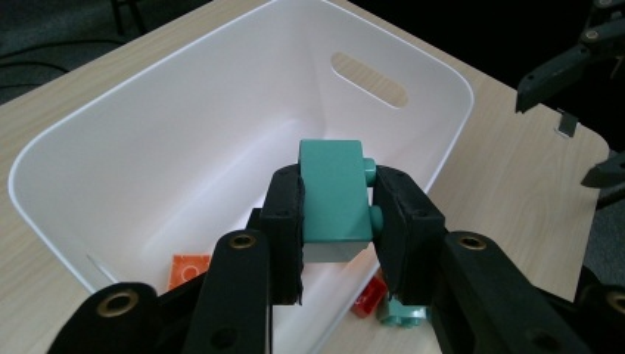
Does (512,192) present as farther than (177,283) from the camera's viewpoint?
Yes

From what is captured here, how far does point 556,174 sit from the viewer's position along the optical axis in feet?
1.317

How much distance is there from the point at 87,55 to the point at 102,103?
140.0cm

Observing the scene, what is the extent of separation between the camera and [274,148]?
35.6 cm

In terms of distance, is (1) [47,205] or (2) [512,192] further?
(2) [512,192]

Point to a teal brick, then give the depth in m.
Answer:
[333,195], 0.090 m

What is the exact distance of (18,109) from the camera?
0.350m

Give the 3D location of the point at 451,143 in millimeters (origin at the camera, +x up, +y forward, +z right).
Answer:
(21, 201, 87)

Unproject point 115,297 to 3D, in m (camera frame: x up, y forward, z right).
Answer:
(-0.021, 0.057, -0.035)

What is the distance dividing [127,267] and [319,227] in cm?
23.3

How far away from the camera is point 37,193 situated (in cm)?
16.5

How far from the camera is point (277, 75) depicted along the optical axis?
1.047ft

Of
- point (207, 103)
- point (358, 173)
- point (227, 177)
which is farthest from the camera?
point (227, 177)

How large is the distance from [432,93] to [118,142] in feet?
0.780

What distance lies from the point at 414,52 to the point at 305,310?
0.230m

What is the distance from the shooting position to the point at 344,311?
0.139m

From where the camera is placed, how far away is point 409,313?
25.7cm

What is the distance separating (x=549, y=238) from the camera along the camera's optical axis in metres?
0.350
